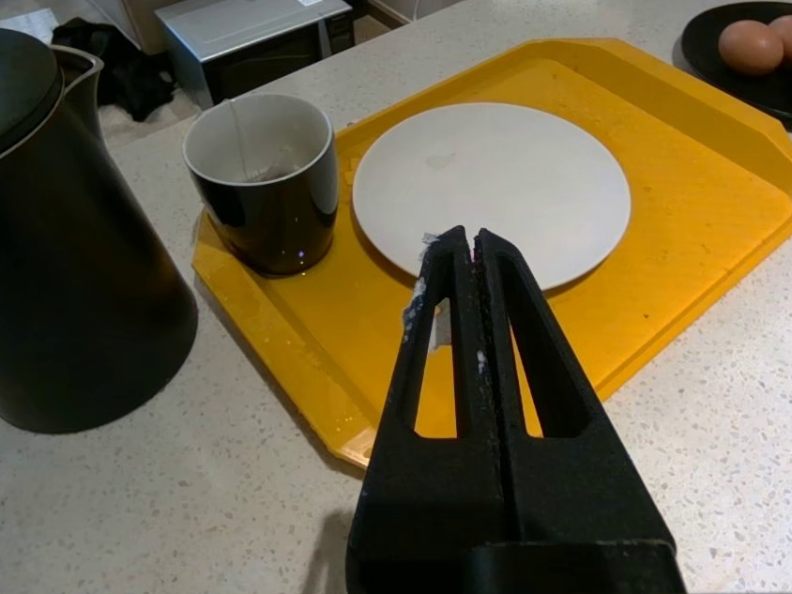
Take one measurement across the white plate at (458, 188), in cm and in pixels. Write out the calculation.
True size ≈ 20.8 cm
Endpoints: (354, 177), (630, 208)
Size in pixels = √((630 - 354)² + (208 - 177)²) = 278 px
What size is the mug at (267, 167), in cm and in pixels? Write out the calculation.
True size ≈ 12.0 cm
Endpoints: (238, 98), (310, 266)
Size in pixels = √((310 - 238)² + (266 - 98)²) = 183 px
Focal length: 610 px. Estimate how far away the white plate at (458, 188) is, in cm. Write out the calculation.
Depth = focal length × true size / size in pixels = 610 × 20.8 / 278 = 45.6 cm
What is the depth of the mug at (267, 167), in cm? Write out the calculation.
Depth = focal length × true size / size in pixels = 610 × 12.0 / 183 = 40.0 cm
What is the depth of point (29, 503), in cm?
31.5
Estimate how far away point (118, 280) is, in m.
0.316
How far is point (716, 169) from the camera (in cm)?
49.9
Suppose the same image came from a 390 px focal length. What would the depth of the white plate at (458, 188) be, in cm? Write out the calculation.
Depth = focal length × true size / size in pixels = 390 × 20.8 / 278 = 29.2 cm
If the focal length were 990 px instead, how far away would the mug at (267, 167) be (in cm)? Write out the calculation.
Depth = focal length × true size / size in pixels = 990 × 12.0 / 183 = 64.9 cm
